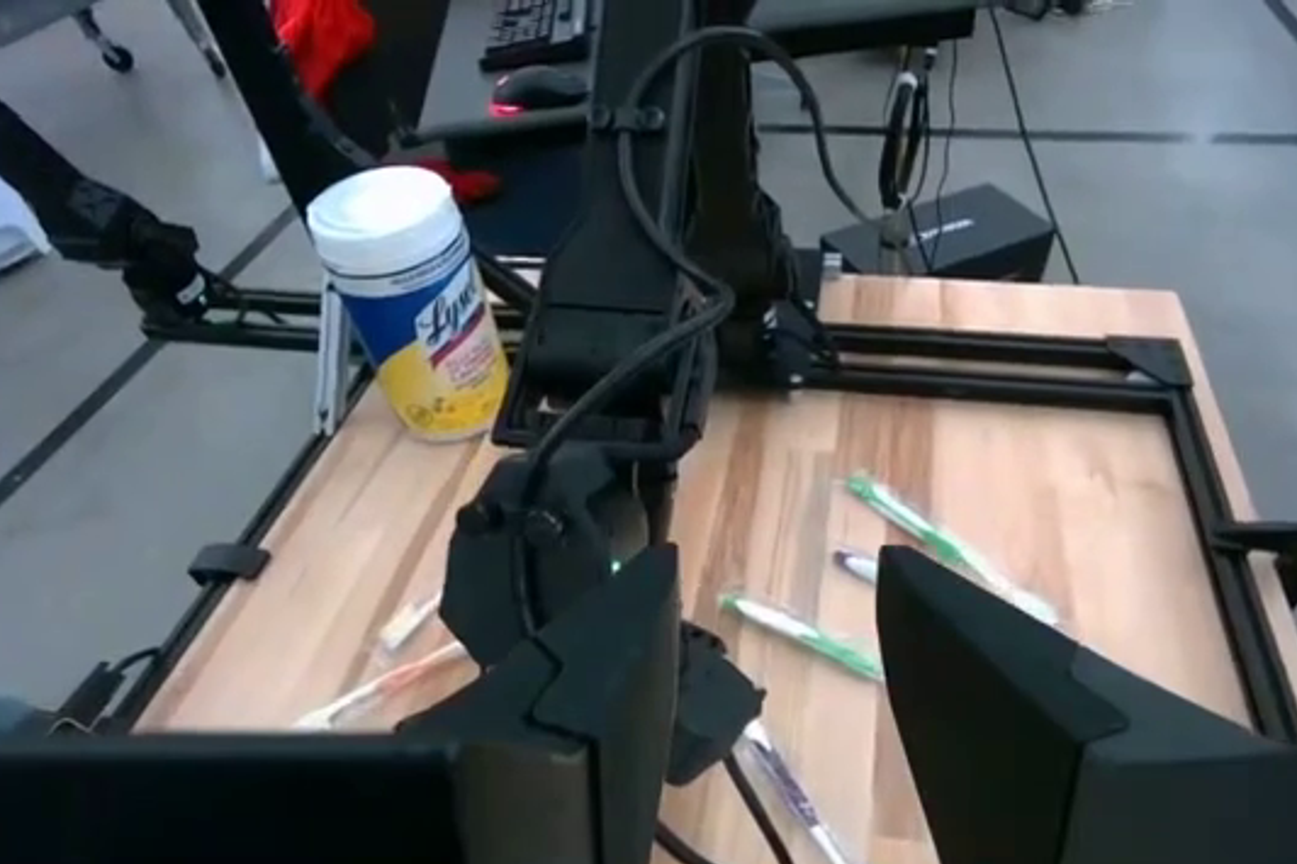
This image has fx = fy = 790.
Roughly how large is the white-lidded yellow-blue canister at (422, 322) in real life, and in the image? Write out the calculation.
True size ≈ 22.8 cm
Endpoints: (365, 171), (465, 437)
Apparent size = √((465 - 365)² + (437 - 171)²) = 284 px
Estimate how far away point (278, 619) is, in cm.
58.6
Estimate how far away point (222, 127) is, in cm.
319.2
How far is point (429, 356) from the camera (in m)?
0.63
